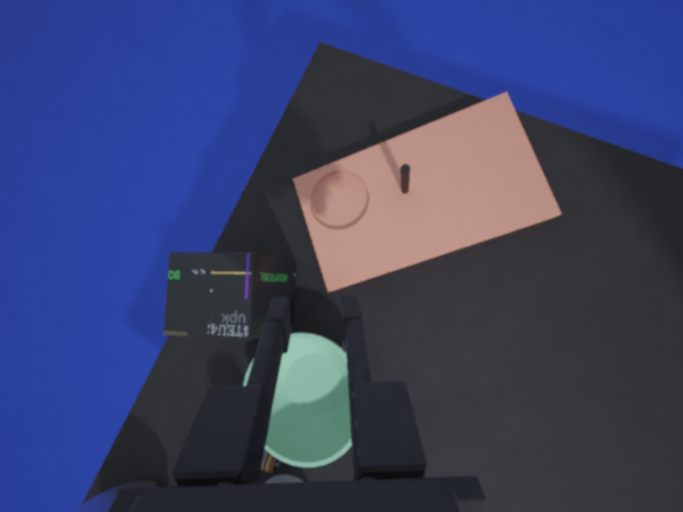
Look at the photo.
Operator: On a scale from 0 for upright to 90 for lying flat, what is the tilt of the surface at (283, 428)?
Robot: 34°
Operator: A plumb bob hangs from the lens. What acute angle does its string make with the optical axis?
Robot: 13°
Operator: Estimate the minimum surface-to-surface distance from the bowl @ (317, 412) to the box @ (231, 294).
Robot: 5 mm
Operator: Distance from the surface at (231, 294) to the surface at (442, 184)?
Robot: 172 mm
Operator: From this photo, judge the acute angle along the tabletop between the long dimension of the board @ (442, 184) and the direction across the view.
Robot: 18°
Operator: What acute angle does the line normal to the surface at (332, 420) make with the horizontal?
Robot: 49°
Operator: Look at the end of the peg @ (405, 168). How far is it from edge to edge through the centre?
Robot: 6 mm
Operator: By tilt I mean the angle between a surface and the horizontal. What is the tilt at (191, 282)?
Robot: 0°
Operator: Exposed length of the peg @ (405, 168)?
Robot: 45 mm
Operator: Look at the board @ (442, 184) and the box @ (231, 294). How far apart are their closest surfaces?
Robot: 22 mm
